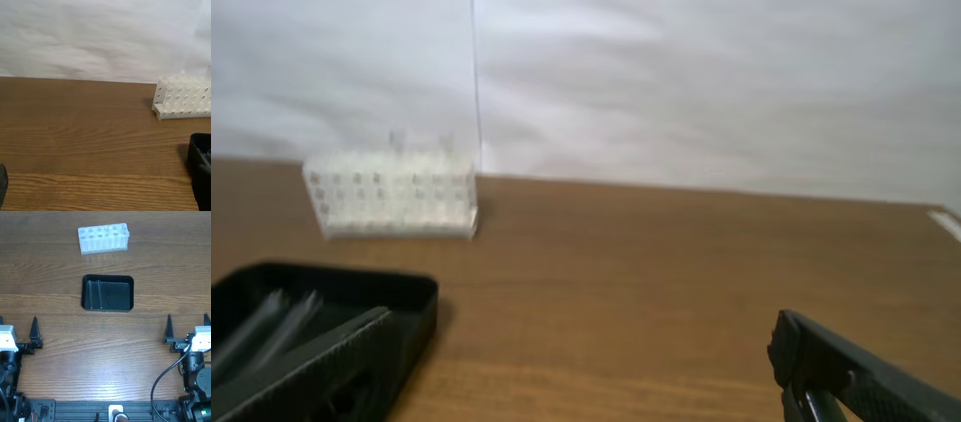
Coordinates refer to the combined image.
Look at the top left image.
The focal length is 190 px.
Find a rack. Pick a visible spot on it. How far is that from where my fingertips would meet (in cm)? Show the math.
Where the fingertips would meet: pixel (99, 176), depth ≈ 9.7 cm
Rack: pixel (196, 100), depth ≈ 44.4 cm
Ahead = object depth − fingertip depth = 44.4 − 9.7 = 34.7 cm
Right of the fingertips ≈ 22.8 cm
Down from the fingertips ≈ -5.1 cm
Straight-line distance = √(ahead² + right² + down²) = √(34.7² + 22.8² + (-5.1)²) = 41.8 cm
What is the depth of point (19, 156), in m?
0.34
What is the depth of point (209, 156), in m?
0.35
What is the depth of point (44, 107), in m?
0.48
